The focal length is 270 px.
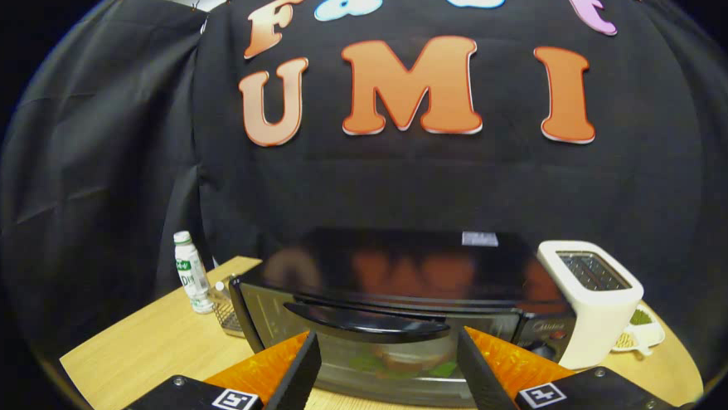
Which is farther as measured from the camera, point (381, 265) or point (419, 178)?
point (419, 178)

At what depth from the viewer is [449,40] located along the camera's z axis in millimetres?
538

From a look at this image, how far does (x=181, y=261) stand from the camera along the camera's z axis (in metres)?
0.41

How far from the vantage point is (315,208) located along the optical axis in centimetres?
75.2

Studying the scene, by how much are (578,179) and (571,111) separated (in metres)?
0.19

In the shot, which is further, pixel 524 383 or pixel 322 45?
pixel 322 45

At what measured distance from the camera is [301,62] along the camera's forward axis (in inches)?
26.77

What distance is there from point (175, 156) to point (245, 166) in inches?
12.52

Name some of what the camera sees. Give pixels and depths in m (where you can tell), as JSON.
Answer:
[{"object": "white bottle", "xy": [194, 271], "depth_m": 0.426}, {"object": "small plate", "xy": [644, 333]}, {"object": "black toaster oven", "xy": [391, 279], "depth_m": 0.233}, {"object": "white toaster", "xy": [586, 295], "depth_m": 0.199}]

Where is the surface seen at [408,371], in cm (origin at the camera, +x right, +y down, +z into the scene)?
(3.9, 18.0, 20.9)

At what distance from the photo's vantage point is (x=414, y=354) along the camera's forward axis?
0.20 metres

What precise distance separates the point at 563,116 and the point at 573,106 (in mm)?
48

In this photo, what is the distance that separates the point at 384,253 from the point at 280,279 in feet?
0.40

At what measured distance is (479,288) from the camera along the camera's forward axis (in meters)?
0.20

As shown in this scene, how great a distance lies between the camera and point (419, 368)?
0.20 metres

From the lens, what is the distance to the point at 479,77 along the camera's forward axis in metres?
0.54

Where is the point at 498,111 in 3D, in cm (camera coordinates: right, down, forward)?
(30.6, -25.6, 54.3)

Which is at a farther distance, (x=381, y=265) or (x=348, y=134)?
(x=348, y=134)
